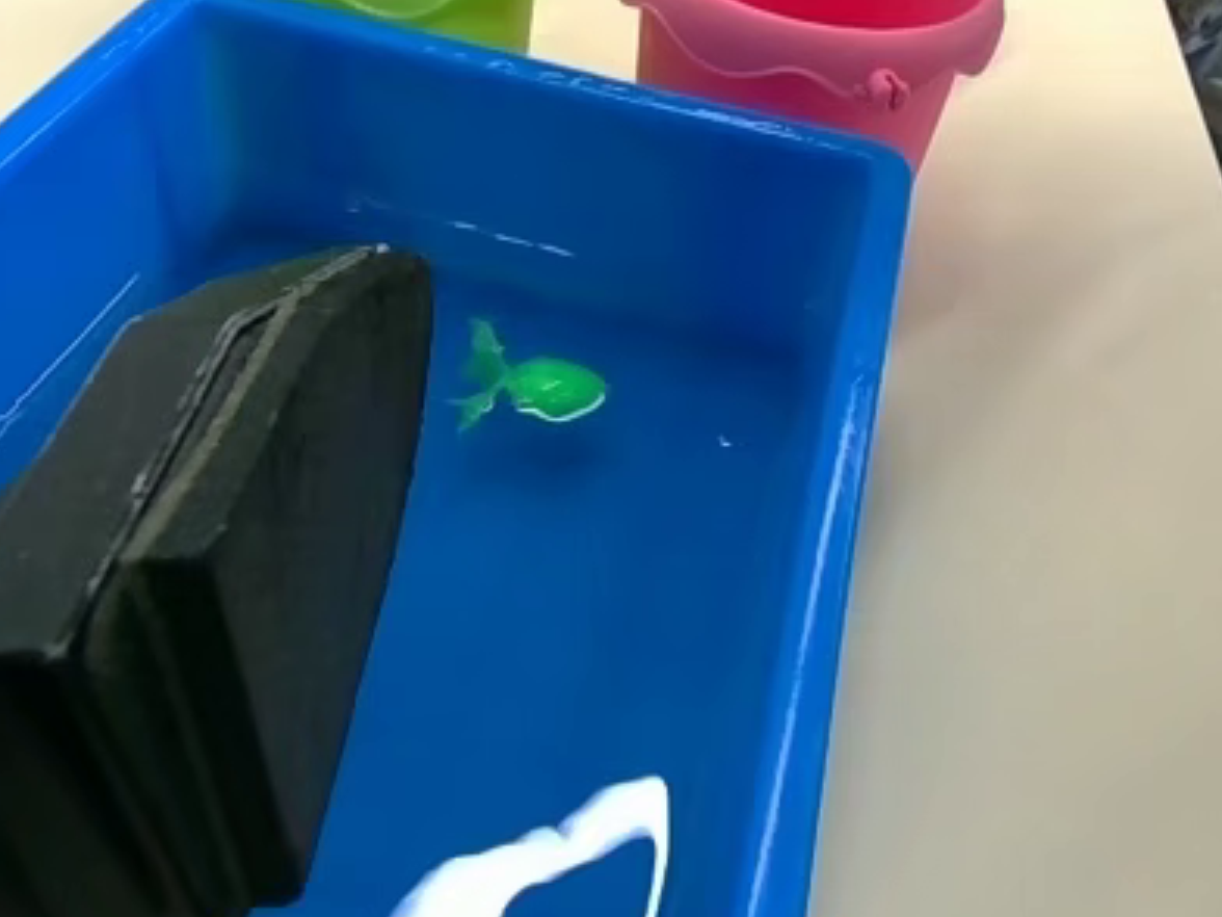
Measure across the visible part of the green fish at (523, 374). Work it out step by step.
Physical span ≈ 3.1 cm
Edge pixels: (469, 374), (590, 374)
Span in the image = 590 − 469 = 121 px
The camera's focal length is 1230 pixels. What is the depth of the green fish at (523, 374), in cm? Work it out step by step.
Distance from the camera = focal length × physical span ÷ span in the image = 1230 × 3.1 ÷ 121 = 31.5 cm
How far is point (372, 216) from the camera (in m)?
0.32
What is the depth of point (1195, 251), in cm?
43.4
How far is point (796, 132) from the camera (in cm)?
29.2
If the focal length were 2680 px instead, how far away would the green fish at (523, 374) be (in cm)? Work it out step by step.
Distance from the camera = focal length × physical span ÷ span in the image = 2680 × 3.1 ÷ 121 = 68.7 cm
